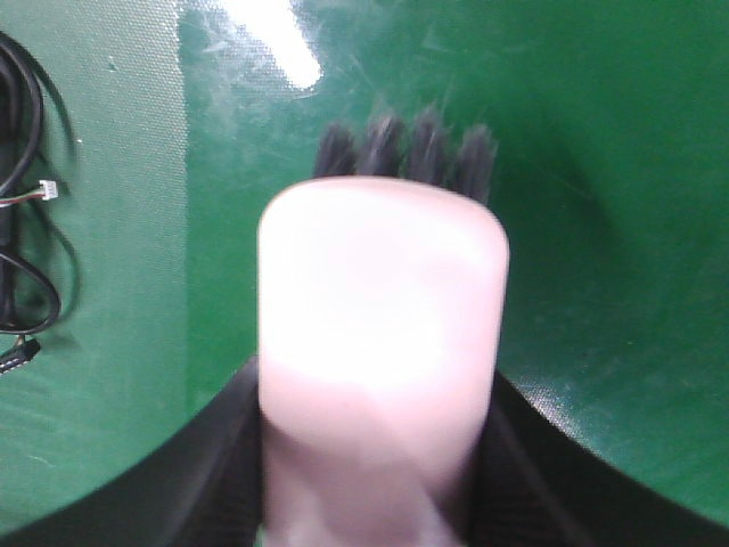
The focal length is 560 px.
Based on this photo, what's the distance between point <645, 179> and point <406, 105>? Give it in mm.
78 mm
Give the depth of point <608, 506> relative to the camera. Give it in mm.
68 mm
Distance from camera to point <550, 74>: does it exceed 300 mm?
no
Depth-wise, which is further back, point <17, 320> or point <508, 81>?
point <17, 320>
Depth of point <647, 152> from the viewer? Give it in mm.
175 mm
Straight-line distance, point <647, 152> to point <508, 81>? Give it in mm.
48 mm
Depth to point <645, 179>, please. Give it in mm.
178 mm
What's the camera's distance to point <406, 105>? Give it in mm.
179 mm
